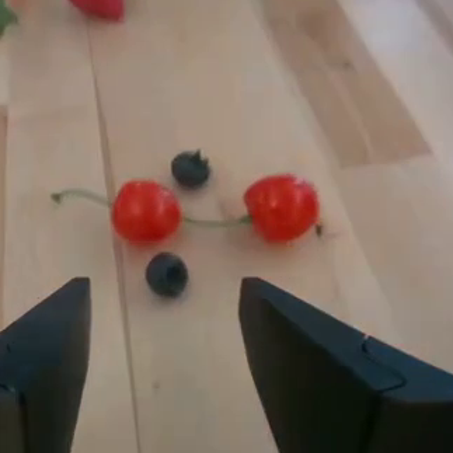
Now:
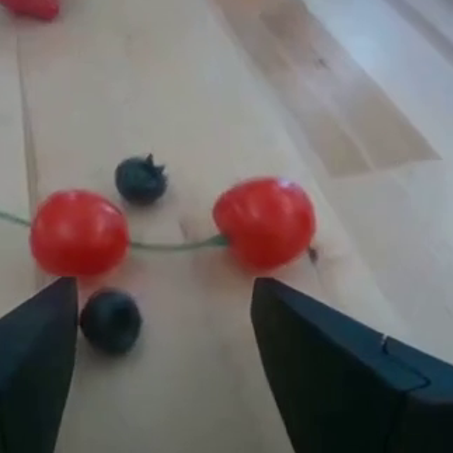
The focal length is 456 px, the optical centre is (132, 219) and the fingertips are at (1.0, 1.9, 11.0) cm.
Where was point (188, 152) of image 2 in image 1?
[228, 143]
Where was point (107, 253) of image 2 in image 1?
[165, 227]
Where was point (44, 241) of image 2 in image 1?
[120, 218]
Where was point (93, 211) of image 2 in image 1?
[155, 196]
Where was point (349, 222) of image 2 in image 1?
[350, 206]
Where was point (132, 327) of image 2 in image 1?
[181, 279]
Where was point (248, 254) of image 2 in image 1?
[267, 232]
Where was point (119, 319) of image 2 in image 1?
[172, 273]
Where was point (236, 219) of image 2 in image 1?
[259, 206]
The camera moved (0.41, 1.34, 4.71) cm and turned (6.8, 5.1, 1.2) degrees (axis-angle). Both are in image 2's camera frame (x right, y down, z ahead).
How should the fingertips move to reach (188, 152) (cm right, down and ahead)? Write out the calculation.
Same point in image 1: (228, 143)
Lens distortion: small
With the camera's turn undone = (228, 143) rotated by (-6.8, -5.1, -1.2) degrees = (184, 197)
Shift in y = 197 − 152 = 45 px
Pixels from centre = 197 − 219 = -22 px
Depth = (focal length × move down − pixels from centre × move ahead) ÷ shift = (456 × 1.34 − (-22) × 4.71) ÷ 45 = (611.04 − (-103.62)) ÷ 45 = 714.66 ÷ 45 = 15.9 cm
Right of the camera = (x − centre x) × depth ÷ focal length = (188 − 132) × 15.9 ÷ 456 = 2.0 cm
Down from the camera = (y − centre y) × depth ÷ focal length = (152 − 219) × 15.9 ÷ 456 = -2.3 cm
From the fingertips = (right, down, depth) − fingertips = (2.0, -2.3, 15.9) − (1.0, 1.9, 11.0) = (1.0, -4.2, 4.9) cm
Between the fingers? no
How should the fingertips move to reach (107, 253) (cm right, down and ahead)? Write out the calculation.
Same point in image 1: (165, 227)
Lens distortion: small
With the camera's turn undone = (165, 227) rotated by (-6.8, -5.1, -1.2) degrees = (125, 281)
Shift in y = 281 − 253 = 28 px
Pixels from centre = 281 − 219 = 62 px
Depth = (focal length × move down − pixels from centre × move ahead) ÷ shift = (456 × 1.34 − 62 × 4.71) ÷ 28 = (611.04 − 292.02) ÷ 28 = 319.02 ÷ 28 = 11.4 cm
Right of the camera = (x − centre x) × depth ÷ focal length = (107 − 132) × 11.4 ÷ 456 = -0.6 cm
Down from the camera = (y − centre y) × depth ÷ focal length = (253 − 219) × 11.4 ÷ 456 = 0.9 cm
From the fingertips = (right, down, depth) − fingertips = (-0.6, 0.9, 11.4) − (1.0, 1.9, 11.0) = (-1.6, -1.0, 0.4) cm
Between the fingers? maybe
